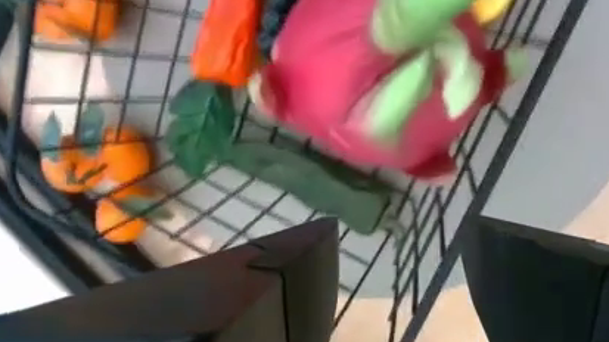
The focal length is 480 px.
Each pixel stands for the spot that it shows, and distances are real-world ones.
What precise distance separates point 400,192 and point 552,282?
0.794 feet

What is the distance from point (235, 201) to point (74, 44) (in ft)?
0.58

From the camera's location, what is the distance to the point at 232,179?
36.1 centimetres

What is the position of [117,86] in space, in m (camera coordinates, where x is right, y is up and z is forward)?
(-0.144, 0.066, 0.385)

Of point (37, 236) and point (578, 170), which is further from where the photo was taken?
point (37, 236)

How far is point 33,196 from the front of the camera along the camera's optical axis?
1.409 feet

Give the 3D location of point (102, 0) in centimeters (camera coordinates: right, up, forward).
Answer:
(-13.7, 11.7, 33.8)

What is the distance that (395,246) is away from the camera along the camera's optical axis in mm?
320

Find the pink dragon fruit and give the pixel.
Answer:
[364, 67]

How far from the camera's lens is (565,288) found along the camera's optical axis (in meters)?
0.07

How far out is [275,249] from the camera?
0.242 feet

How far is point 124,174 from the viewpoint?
371mm

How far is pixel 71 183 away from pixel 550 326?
1.256ft

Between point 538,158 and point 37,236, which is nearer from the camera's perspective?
point 538,158

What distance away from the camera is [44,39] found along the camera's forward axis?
392 millimetres

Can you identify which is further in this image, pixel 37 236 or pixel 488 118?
pixel 37 236

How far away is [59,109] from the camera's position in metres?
0.41

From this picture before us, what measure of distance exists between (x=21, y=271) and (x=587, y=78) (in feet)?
1.56
